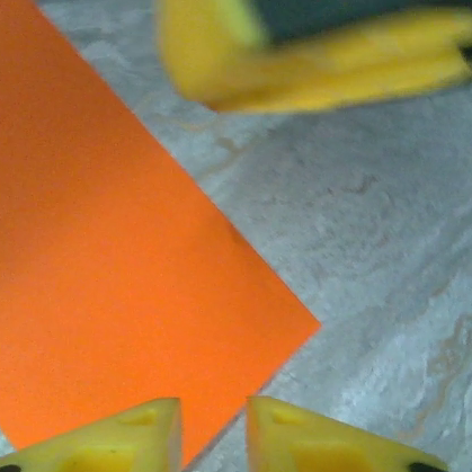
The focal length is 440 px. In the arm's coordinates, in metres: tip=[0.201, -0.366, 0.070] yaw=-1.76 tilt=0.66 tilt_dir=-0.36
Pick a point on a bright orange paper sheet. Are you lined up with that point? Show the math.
Bright orange paper sheet: at (65, 266)
Spot straight below the gripper: (191, 396)
Error right in the picture ~ -0.043 m
Error up in the picture ~ 0.042 m
Picture right, in the arm's axes = (cos(yaw), sin(yaw)) = (cos(-1.76), sin(-1.76)) = (-0.188, -0.982)
Picture up, in the arm's axes = (-sin(yaw), cos(yaw)) = (0.982, -0.188)
Move = error right * picture right + error up * picture up = -0.043 * (-0.188, -0.982) + 0.042 * (0.982, -0.188) = (0.049, 0.034) m
Goal = tip + move = (0.201, -0.366) + (0.049, 0.034) = (0.250, -0.332) m
Length of the move = sqrt(0.049**2 + 0.034**2) = 0.060 m
Lined up (within 0.02 m)? 0.060 >= 0.02, so no
